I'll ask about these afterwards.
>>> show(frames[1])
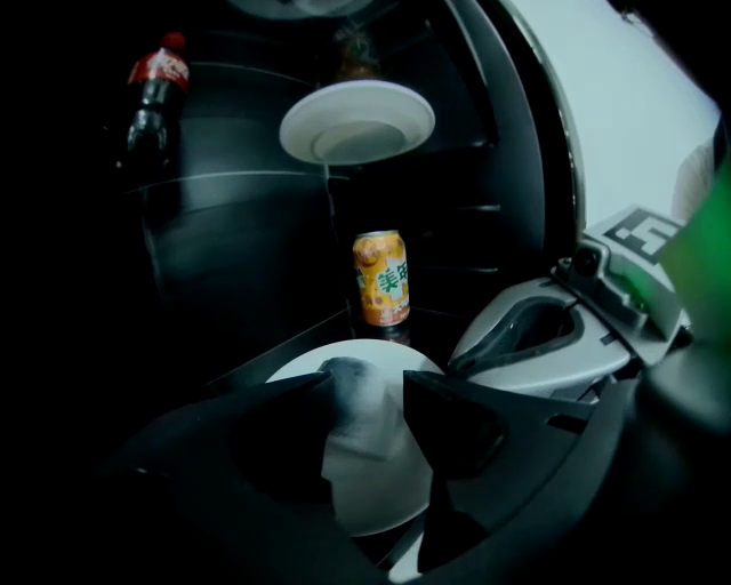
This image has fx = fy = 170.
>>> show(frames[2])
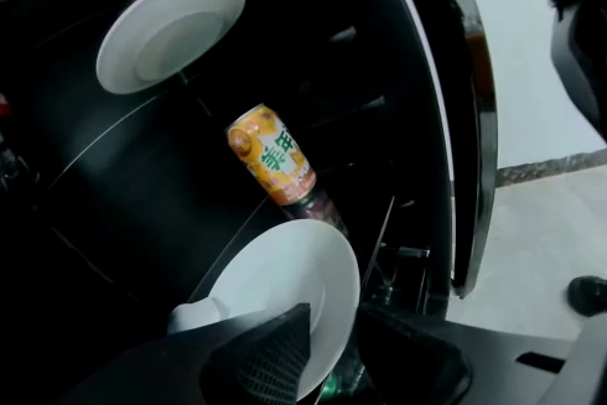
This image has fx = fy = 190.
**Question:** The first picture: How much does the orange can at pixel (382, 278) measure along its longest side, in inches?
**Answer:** About 4.5 inches.

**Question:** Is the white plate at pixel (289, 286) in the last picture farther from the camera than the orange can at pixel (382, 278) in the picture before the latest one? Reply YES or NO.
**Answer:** NO.

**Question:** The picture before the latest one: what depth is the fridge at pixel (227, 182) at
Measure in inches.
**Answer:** About 6.3 inches.

